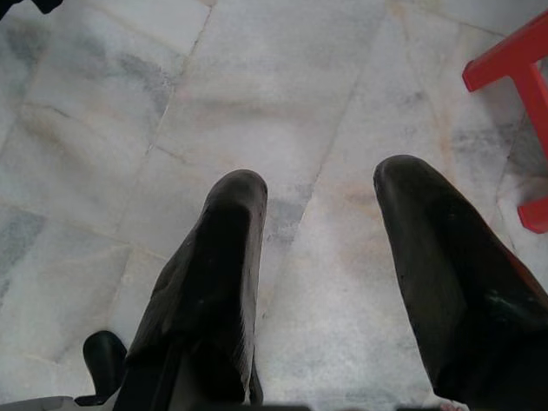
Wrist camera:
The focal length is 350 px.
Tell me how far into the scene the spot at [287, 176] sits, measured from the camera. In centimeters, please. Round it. Its depth is about 65 centimeters.
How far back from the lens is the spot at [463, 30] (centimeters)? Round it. Close to 67 centimeters.
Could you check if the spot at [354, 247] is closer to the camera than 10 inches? No
